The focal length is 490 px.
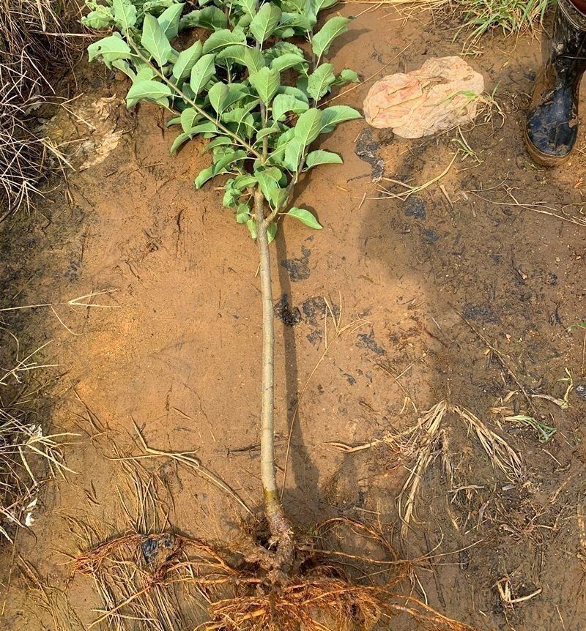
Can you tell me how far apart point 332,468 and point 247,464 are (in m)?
0.32

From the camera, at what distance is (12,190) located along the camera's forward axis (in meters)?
2.19

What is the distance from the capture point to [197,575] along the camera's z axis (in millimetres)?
1754

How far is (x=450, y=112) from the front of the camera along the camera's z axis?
7.38ft

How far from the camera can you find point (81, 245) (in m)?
2.13

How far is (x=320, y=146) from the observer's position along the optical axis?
226cm

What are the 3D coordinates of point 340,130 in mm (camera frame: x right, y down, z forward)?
(224, -865, 2279)

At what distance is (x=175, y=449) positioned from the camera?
6.15 ft

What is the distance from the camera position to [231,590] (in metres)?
1.75

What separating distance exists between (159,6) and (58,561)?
229 centimetres

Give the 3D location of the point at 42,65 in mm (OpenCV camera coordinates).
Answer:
(-1217, -1217, 2373)

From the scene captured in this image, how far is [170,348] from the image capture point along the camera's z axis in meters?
1.99

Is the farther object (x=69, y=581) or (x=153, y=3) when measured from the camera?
(x=153, y=3)

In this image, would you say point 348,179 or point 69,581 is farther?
point 348,179

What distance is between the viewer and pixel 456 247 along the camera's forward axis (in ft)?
6.72

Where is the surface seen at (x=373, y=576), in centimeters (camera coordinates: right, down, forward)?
(29, 93, 173)

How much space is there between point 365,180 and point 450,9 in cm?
105

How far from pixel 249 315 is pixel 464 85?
149cm

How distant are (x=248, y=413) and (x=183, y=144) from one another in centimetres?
128

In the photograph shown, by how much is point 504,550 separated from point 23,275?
218cm
